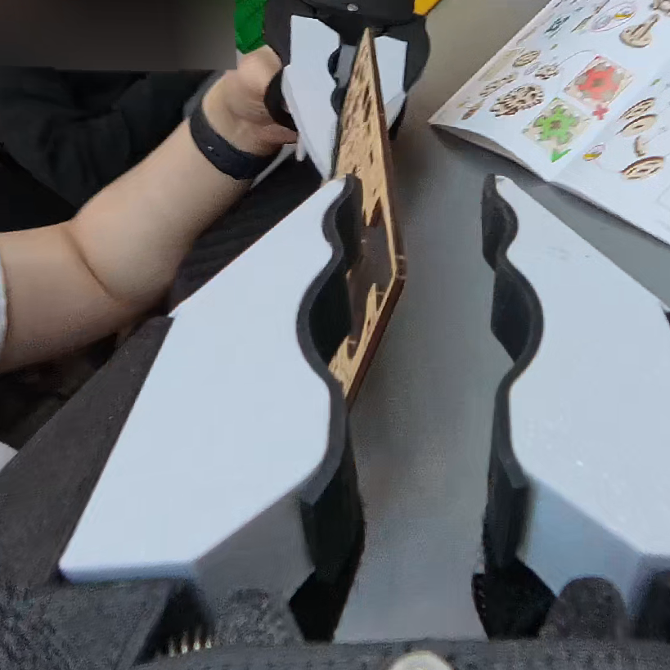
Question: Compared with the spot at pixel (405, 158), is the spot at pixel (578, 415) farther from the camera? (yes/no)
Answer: No.

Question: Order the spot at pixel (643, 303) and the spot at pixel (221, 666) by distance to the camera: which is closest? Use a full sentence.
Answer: Of the spot at pixel (221, 666) and the spot at pixel (643, 303), the one nearer the lens is the spot at pixel (221, 666).

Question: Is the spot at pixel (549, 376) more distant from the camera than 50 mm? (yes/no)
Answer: Yes.

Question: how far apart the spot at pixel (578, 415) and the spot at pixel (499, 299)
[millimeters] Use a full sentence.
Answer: The segment joining the spot at pixel (578, 415) and the spot at pixel (499, 299) has a length of 34 mm.

